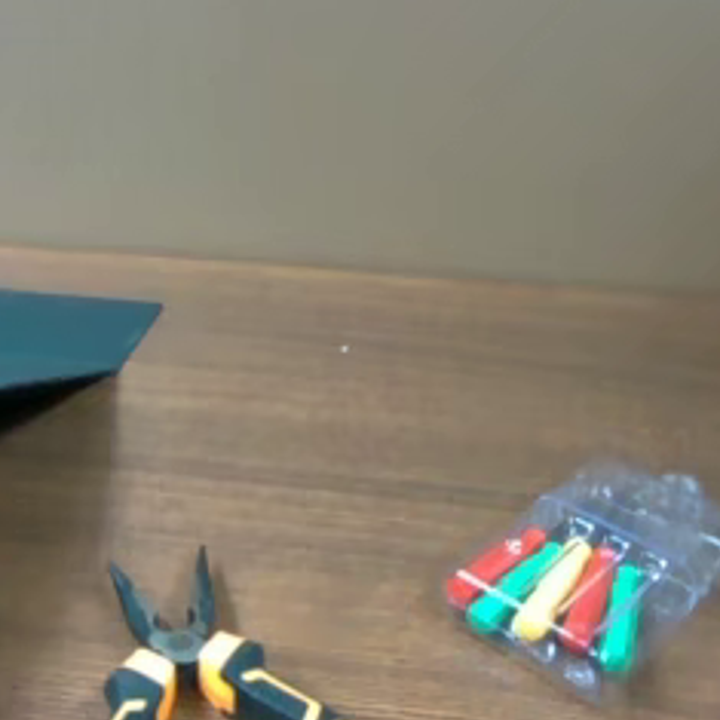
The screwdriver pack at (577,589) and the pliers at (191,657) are 13.6 cm apart.
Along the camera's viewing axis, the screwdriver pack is 35.5 cm out.
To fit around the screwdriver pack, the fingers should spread 7.2 cm.
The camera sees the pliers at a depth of 32.0 cm.
